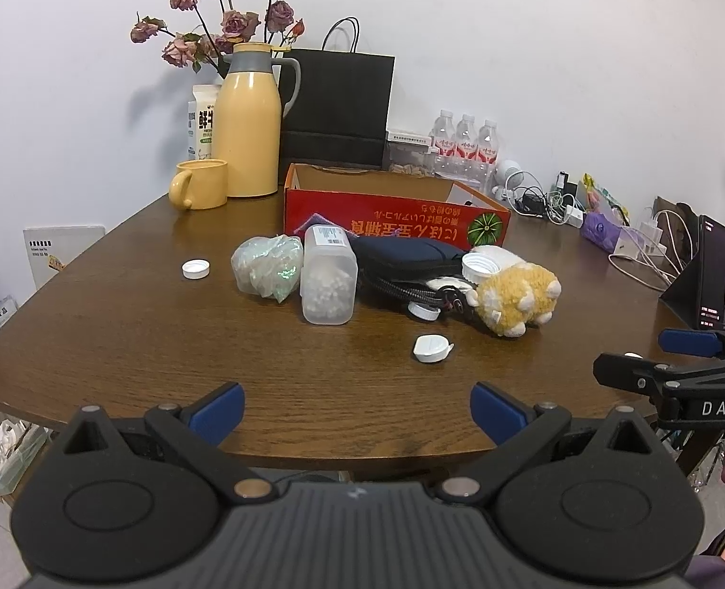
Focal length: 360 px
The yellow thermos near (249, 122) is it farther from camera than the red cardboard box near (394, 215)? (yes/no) Yes.
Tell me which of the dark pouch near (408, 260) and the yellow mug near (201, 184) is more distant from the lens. The yellow mug.
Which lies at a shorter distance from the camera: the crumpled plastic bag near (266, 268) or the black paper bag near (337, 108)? The crumpled plastic bag.
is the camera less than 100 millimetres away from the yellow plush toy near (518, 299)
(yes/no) No.
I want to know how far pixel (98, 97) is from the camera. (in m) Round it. About 0.69 metres.
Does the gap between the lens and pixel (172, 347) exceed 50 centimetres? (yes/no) No.
